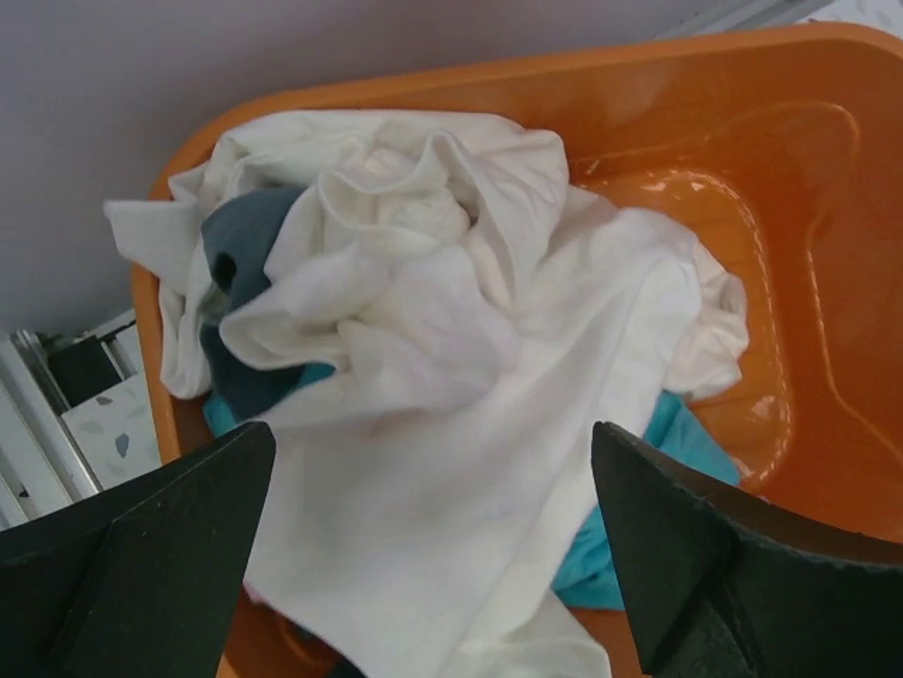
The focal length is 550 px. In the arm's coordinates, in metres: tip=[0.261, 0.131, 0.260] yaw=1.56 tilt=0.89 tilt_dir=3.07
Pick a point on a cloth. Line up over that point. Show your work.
Cloth: at (584, 582)
Where the gripper would land: (425, 417)
Gap right in the image ≈ 0.088 m
Gap up in the image ≈ -0.096 m
Image right, in the arm's axes = (cos(yaw), sin(yaw)) = (cos(1.56), sin(1.56)) = (0.011, 1.000)
Image up, in the arm's axes = (-sin(yaw), cos(yaw)) = (-1.000, 0.011)
Move = gap right × image right + gap up × image up = 0.088 × (0.011, 1.000) + (-0.096) × (-1.000, 0.011) = (0.097, 0.087) m
Target = tip + move = (0.261, 0.131) + (0.097, 0.087) = (0.358, 0.218) m
Distance to move = √(0.097² + 0.087²) = 0.130 m
Lined up already (within 0.02 m)? 0.130 ≥ 0.02, so no
